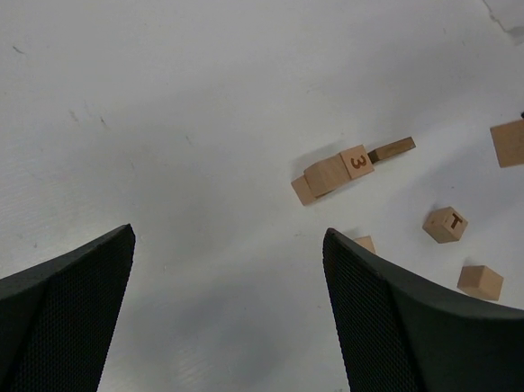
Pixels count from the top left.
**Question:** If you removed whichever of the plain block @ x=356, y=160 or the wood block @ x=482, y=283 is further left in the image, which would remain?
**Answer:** the wood block

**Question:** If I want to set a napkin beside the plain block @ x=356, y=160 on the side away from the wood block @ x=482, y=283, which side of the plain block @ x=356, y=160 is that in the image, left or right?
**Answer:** left

